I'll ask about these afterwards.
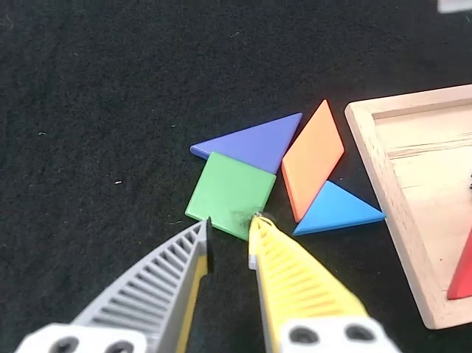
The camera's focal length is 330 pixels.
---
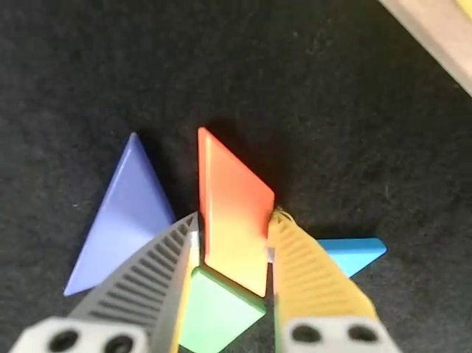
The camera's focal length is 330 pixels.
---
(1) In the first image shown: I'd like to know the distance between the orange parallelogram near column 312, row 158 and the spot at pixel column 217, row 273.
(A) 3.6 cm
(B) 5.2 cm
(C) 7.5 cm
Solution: (C) 7.5 cm
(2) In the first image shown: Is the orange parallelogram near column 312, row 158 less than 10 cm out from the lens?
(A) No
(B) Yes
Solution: (A) No
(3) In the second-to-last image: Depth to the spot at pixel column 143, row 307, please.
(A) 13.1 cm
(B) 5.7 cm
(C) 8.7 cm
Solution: (C) 8.7 cm
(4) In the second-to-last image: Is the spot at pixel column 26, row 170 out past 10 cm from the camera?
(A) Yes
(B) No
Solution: (A) Yes
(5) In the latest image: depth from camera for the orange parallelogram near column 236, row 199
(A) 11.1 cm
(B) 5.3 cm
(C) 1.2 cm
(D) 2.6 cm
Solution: (A) 11.1 cm
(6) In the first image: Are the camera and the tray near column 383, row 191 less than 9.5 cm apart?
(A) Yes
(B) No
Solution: (B) No
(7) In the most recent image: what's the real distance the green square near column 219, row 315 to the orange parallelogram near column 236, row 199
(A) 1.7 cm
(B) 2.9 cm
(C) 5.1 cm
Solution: (C) 5.1 cm
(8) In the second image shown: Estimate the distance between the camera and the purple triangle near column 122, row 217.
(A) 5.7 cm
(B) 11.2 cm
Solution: (B) 11.2 cm
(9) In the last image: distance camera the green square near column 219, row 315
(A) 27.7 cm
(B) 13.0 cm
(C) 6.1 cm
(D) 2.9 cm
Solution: (B) 13.0 cm
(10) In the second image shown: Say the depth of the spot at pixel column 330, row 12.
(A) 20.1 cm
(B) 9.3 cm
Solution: (B) 9.3 cm
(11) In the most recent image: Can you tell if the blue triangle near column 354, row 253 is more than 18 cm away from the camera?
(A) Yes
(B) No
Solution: (B) No
